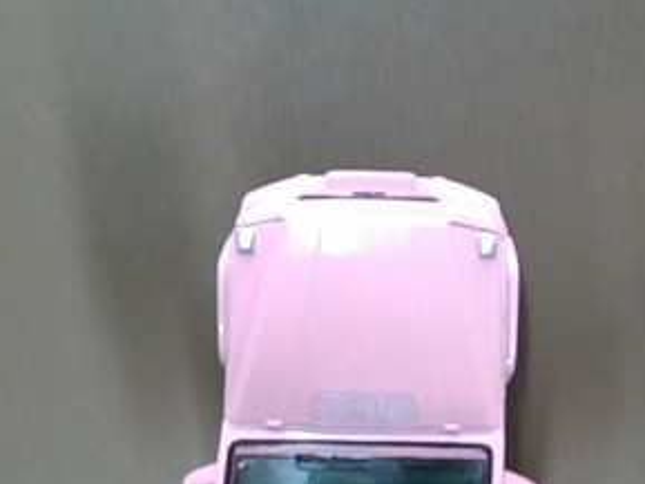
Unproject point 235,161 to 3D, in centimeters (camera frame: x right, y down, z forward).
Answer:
(-1.6, -1.5, 16.8)

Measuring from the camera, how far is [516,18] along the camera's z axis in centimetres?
16.0

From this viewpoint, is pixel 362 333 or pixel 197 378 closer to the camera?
pixel 362 333

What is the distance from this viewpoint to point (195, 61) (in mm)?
167

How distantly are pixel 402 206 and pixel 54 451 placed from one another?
8.9 centimetres

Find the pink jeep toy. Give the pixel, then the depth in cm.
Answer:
(364, 393), 13.9 cm

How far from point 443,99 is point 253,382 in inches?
2.50

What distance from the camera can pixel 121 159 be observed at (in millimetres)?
170

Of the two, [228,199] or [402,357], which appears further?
[228,199]

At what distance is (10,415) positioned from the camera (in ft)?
0.58

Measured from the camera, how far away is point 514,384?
167 mm

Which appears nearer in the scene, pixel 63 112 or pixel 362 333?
pixel 362 333

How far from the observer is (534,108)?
0.527 feet

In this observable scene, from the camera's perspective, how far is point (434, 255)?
0.14m

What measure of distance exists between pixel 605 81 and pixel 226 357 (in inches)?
3.38

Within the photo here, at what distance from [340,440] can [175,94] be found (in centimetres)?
7.3

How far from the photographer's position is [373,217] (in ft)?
0.47

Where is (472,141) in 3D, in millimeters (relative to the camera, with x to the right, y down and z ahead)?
(28, -19, 163)
